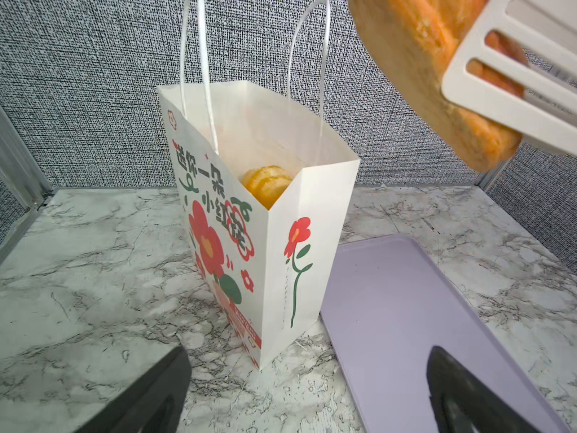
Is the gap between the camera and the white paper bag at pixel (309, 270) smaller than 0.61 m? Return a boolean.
True
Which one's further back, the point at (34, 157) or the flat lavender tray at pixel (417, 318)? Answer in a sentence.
The point at (34, 157) sits farther back.
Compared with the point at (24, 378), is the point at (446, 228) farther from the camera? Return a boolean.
True
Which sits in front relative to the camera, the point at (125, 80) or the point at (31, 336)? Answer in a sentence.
The point at (31, 336) is in front.
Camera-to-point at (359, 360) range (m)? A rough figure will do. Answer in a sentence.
The depth is 0.34 m.
